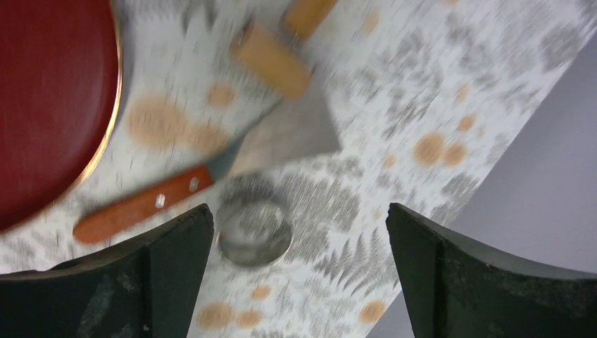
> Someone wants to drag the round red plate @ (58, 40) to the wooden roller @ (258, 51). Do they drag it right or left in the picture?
right
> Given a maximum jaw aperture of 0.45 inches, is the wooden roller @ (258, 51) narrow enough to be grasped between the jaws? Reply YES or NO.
NO
